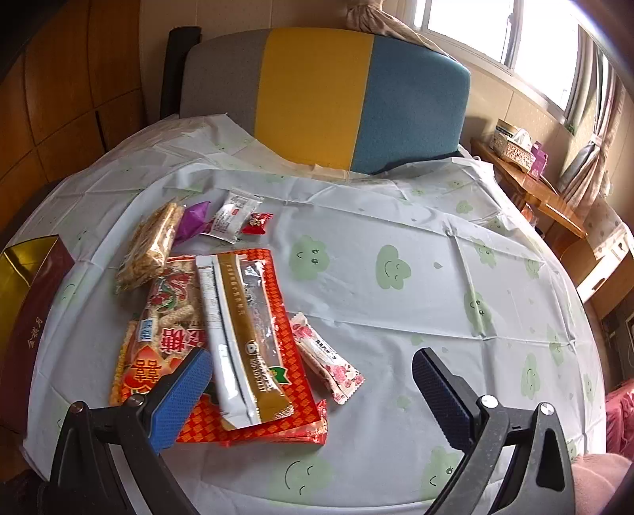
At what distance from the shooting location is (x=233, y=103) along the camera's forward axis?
716mm

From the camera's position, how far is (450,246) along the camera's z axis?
31.4 cm

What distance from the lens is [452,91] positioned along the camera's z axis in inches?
21.91

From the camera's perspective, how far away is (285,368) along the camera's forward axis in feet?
0.54

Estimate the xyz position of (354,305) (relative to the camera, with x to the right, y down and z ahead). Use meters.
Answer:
(0.043, 0.029, 0.240)

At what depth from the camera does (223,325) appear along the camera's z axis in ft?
0.55

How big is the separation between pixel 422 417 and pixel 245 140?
2.821 feet

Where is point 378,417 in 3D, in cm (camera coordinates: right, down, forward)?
(5.5, 11.6, 17.1)

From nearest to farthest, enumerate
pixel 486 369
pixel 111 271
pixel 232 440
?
pixel 232 440 → pixel 486 369 → pixel 111 271

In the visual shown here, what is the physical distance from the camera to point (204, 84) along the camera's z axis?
2.207 ft

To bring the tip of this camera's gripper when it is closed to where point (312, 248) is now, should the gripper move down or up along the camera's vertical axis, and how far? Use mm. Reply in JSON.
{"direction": "up", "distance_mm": 70}

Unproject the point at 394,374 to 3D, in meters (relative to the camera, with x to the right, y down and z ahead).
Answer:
(0.075, 0.088, 0.198)

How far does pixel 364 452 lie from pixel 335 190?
344 millimetres

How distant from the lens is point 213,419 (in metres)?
0.12

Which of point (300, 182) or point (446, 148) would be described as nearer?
point (300, 182)

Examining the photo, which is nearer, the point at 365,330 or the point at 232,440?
the point at 232,440

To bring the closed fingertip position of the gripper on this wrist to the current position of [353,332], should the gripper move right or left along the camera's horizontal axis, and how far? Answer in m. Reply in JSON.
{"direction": "right", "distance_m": 0.039}

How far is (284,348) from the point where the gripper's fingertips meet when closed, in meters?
0.06

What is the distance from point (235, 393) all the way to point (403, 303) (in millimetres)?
191

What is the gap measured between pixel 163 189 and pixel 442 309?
1.425 ft

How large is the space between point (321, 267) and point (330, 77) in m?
0.75

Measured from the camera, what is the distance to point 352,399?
181 mm

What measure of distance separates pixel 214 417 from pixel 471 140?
132.7 centimetres

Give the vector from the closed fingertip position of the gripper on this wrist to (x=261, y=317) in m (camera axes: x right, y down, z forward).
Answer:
(-0.042, -0.003, 0.067)

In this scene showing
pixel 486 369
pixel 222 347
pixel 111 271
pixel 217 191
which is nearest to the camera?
pixel 222 347

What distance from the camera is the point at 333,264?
27.1cm

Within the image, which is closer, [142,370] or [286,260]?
[142,370]
